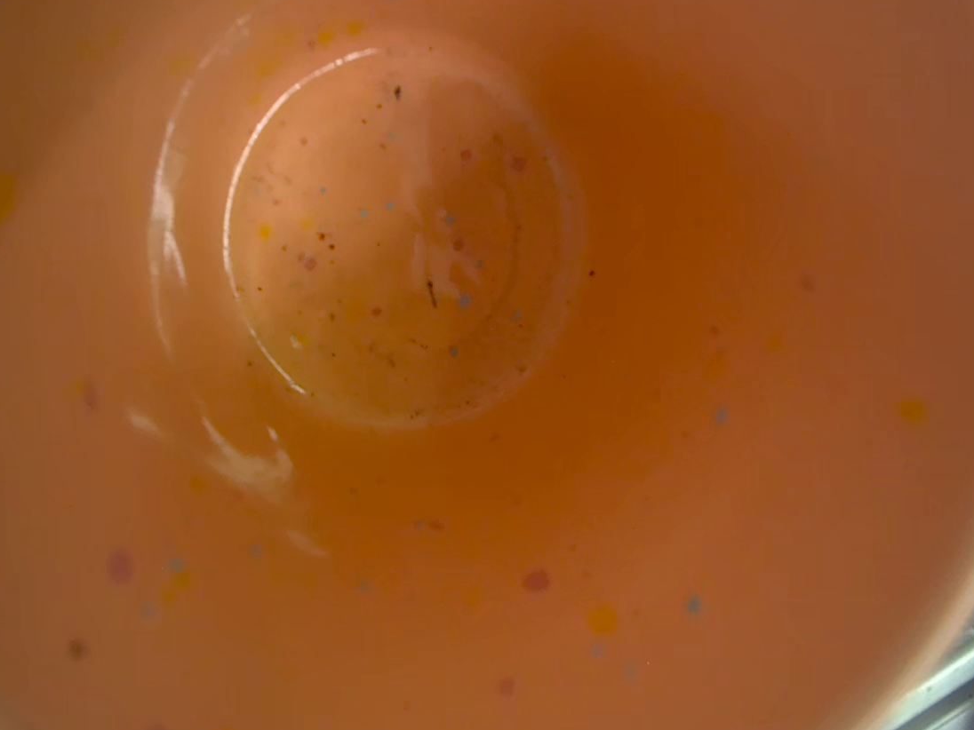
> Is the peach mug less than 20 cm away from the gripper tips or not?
yep
